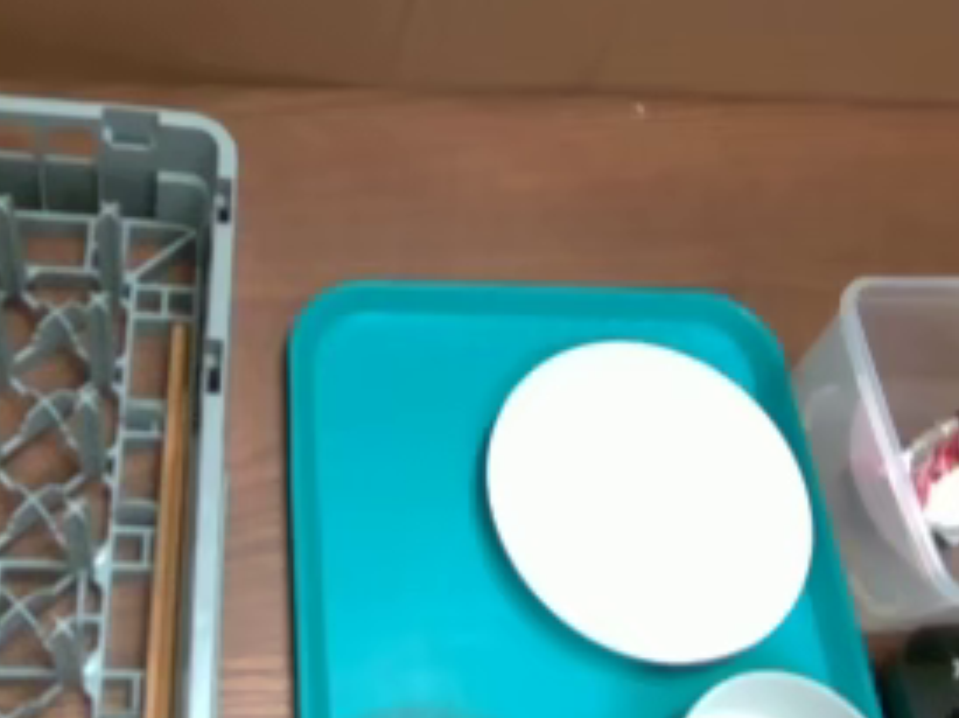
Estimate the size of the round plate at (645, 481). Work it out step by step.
Actual span ≈ 18.6 cm
Edge pixels: (525, 377), (773, 625)
Apparent span = √((773 − 525)² + (625 − 377)²) = 351 px
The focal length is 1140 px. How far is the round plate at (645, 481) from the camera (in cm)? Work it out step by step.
Depth = focal length × actual span / apparent span = 1140 × 18.6 / 351 = 60.4 cm
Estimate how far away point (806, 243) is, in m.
0.764
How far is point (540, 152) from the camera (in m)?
0.761
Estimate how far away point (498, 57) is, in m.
0.750
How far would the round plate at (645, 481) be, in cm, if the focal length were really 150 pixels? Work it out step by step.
Depth = focal length × actual span / apparent span = 150 × 18.6 / 351 = 7.9 cm
